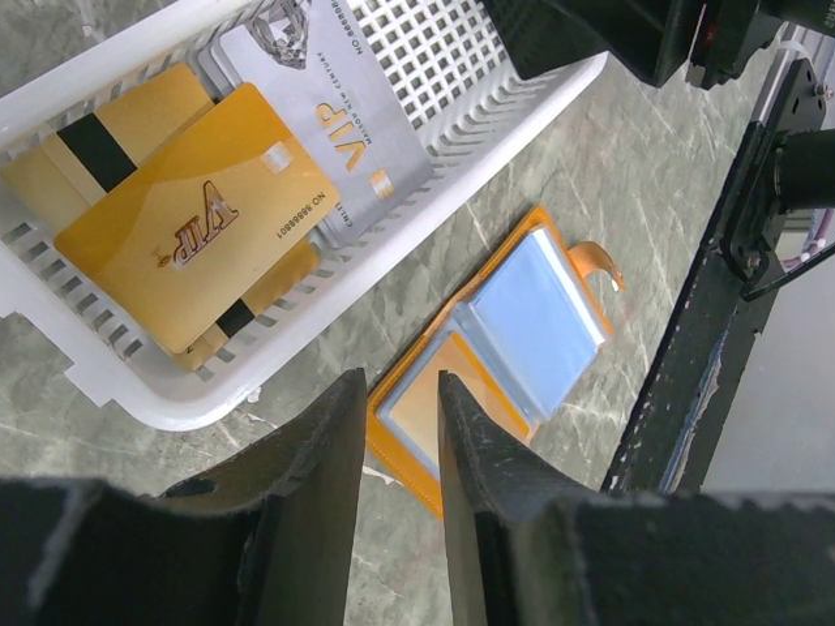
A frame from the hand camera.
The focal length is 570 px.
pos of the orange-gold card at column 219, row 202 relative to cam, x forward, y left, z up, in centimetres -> (19.7, 7.2, 4.0)
